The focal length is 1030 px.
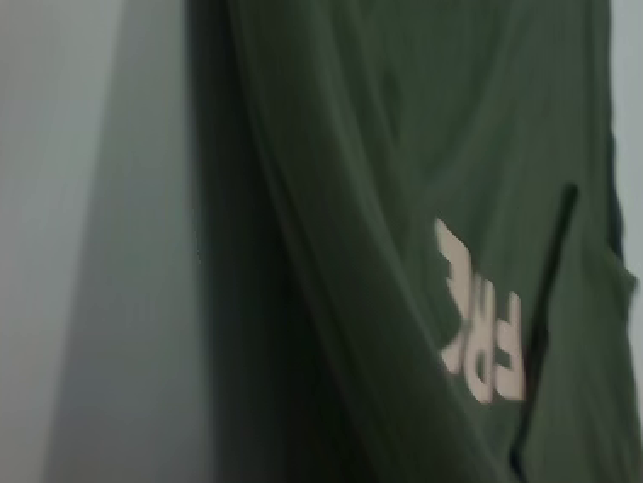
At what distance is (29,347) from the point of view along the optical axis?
7.40 inches

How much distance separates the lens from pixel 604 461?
1.752 ft

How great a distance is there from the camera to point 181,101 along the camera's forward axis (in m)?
0.234

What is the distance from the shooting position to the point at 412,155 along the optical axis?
0.350 metres

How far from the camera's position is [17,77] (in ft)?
0.618

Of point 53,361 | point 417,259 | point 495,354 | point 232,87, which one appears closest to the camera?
point 53,361

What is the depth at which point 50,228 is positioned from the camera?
7.65 inches

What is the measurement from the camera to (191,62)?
239 mm

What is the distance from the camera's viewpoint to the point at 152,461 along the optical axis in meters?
0.218

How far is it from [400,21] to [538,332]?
0.179m

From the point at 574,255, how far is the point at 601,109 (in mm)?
133

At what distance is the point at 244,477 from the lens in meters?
0.248

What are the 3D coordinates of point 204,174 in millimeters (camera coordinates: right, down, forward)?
(-27, -16, 241)

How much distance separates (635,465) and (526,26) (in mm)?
246

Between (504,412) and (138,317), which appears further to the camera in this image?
(504,412)

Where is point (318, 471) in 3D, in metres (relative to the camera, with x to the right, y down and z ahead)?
(-0.001, 0.061, 0.278)

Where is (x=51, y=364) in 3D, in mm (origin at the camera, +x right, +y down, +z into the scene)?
(-50, 23, 193)

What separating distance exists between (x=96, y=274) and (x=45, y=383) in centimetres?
2.5

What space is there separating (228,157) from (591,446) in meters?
0.335

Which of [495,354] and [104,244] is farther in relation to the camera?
[495,354]

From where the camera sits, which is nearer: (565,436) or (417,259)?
(417,259)

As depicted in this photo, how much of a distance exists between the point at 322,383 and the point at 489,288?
0.498 feet

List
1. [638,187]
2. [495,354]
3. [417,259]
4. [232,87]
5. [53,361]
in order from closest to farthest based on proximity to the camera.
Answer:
[53,361]
[232,87]
[417,259]
[495,354]
[638,187]
